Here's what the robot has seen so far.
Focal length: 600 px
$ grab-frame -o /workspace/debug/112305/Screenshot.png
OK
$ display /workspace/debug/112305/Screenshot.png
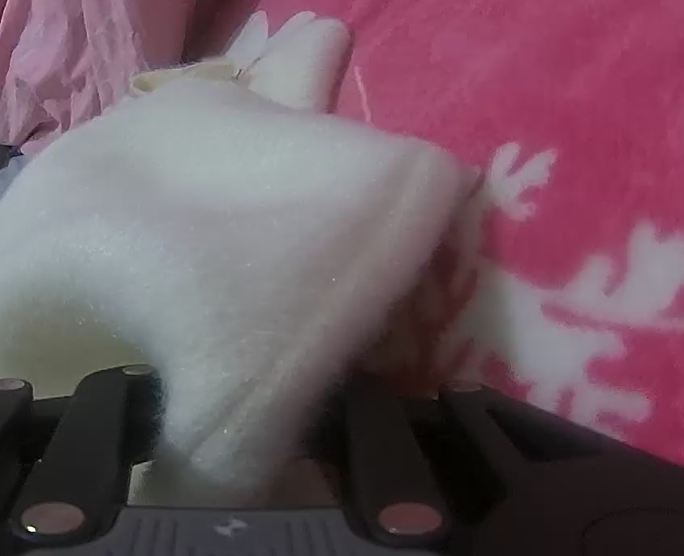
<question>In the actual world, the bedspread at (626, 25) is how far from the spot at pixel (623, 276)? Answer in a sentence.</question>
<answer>The estimated distance from the spot at pixel (623, 276) to the bedspread at (626, 25) is 6.7 centimetres.</answer>
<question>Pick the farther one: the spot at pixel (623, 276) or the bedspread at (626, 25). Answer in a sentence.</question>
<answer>Of the spot at pixel (623, 276) and the bedspread at (626, 25), the camera is farther from the bedspread at (626, 25).</answer>
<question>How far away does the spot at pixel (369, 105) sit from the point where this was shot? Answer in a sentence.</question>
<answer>From the viewpoint of this photo, the spot at pixel (369, 105) is 22.7 centimetres away.</answer>
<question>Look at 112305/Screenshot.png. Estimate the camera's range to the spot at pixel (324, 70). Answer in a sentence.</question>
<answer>Looking through the camera, the spot at pixel (324, 70) is about 25.9 centimetres away.</answer>
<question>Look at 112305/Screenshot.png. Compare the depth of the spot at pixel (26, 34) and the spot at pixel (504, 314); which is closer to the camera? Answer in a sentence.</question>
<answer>From the camera's viewpoint, the closer of the spot at pixel (26, 34) and the spot at pixel (504, 314) is the spot at pixel (504, 314).</answer>
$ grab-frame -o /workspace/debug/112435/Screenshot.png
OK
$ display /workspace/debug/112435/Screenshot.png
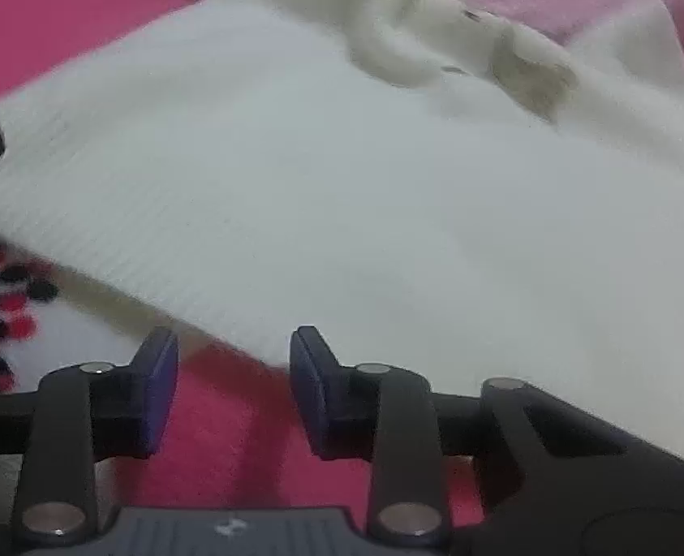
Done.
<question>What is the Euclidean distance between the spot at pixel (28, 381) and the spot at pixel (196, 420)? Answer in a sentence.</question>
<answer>Going straight from the spot at pixel (28, 381) to the spot at pixel (196, 420) covers 5.7 centimetres.</answer>
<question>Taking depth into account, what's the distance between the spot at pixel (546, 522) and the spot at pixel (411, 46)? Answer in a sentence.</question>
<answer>In the real scene, the spot at pixel (546, 522) and the spot at pixel (411, 46) are separated by 38.8 centimetres, point to point.</answer>
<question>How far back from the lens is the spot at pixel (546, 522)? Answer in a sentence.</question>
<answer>In camera coordinates, the spot at pixel (546, 522) has a depth of 6.0 centimetres.</answer>
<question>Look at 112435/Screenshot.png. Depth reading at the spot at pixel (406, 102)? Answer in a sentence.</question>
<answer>The camera is separated from the spot at pixel (406, 102) by 38.9 centimetres.</answer>
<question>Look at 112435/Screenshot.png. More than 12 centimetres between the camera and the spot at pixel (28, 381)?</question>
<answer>yes</answer>
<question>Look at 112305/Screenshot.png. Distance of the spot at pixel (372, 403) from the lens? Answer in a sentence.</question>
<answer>The spot at pixel (372, 403) is at a depth of 9.0 centimetres.</answer>
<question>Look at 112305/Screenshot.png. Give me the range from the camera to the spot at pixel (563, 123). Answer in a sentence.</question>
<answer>The scene depth at the spot at pixel (563, 123) is 13.8 centimetres.</answer>
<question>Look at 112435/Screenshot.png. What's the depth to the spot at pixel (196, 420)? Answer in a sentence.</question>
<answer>Measured from the camera, the spot at pixel (196, 420) is 18.4 centimetres away.</answer>
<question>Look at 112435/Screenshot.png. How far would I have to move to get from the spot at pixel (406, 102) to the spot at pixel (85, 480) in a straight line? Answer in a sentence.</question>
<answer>A string stretched from the spot at pixel (406, 102) to the spot at pixel (85, 480) would measure 36.3 centimetres.</answer>
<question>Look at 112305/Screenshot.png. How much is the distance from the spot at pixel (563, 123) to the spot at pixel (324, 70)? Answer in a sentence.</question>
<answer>The segment joining the spot at pixel (563, 123) and the spot at pixel (324, 70) has a length of 14.7 centimetres.</answer>
